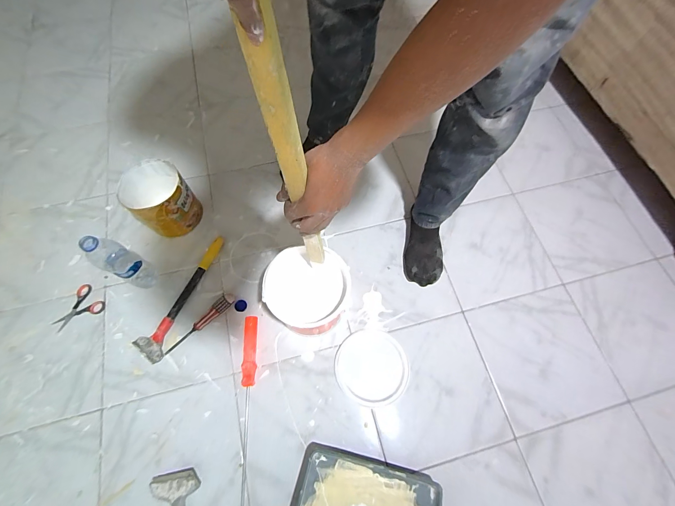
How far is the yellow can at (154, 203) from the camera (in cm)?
83.2
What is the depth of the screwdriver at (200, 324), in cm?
77.0
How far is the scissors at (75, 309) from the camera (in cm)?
79.5
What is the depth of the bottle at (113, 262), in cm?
72.5
